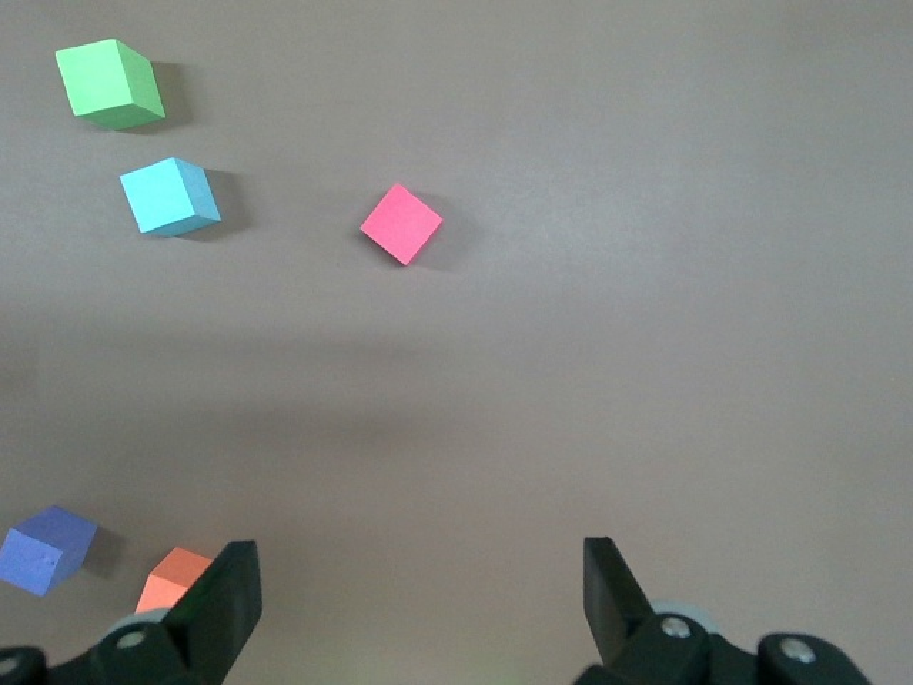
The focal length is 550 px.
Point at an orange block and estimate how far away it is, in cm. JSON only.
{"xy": [181, 567], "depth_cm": 63.5}
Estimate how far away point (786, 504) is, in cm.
64.4
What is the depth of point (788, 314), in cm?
61.2
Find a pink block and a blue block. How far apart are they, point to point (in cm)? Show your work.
Pink block: pixel (401, 224), depth ≈ 53.9 cm
Blue block: pixel (169, 196), depth ≈ 54.0 cm
Difference across the image ≈ 23.2 cm
Depth difference = 54.0 − 53.9 = 0.1 cm
Total distance = √(difference across the image² + depth difference²) = √(23.2² + 0.1²) = 23.2 cm
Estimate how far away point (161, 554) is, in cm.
66.1
